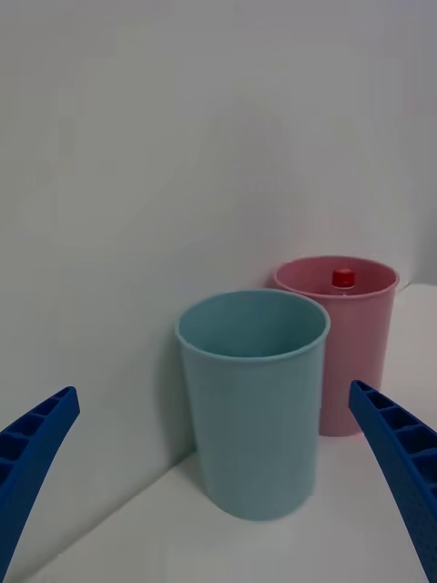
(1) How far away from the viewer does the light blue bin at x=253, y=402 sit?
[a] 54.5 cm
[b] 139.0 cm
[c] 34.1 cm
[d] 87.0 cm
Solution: [c] 34.1 cm
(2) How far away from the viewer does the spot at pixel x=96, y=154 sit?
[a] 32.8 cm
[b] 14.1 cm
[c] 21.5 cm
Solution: [a] 32.8 cm
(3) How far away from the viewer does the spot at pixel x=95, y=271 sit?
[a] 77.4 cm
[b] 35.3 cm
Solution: [b] 35.3 cm
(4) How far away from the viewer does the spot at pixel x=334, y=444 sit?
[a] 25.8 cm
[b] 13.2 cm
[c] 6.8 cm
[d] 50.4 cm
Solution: [d] 50.4 cm
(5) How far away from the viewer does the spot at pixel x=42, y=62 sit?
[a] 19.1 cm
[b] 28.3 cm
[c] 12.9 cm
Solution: [b] 28.3 cm
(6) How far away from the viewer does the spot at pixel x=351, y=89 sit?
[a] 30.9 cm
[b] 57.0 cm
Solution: [b] 57.0 cm
